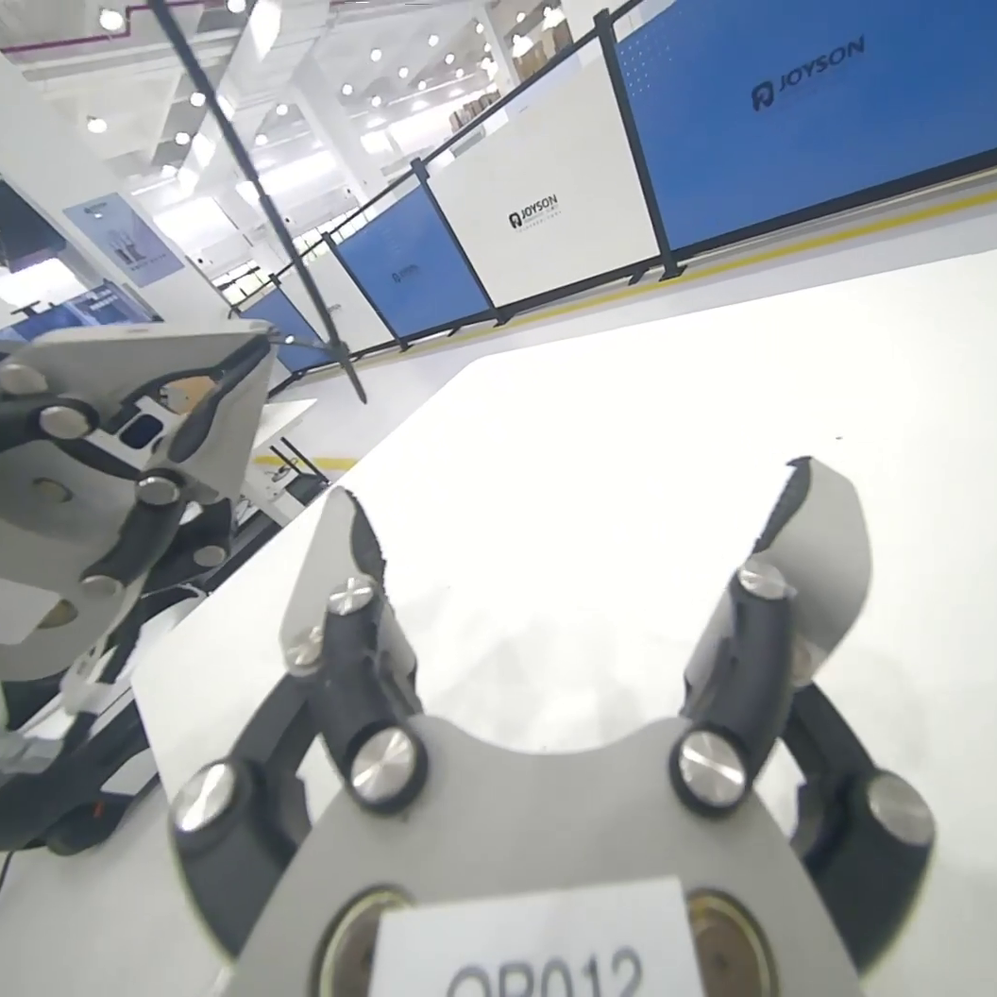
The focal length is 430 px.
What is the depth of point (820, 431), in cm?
26.7
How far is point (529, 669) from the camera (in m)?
0.233
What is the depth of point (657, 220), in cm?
218.0
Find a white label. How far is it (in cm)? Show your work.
Pixel: (620, 939)
Edges: (378, 937), (690, 937)
Size in pixels = 690 - 378 = 312 px
Real size ≈ 3.2 cm
Distance from the camera = focal length · real size / size in pixels = 430 · 3.2 / 312 = 4.4 cm
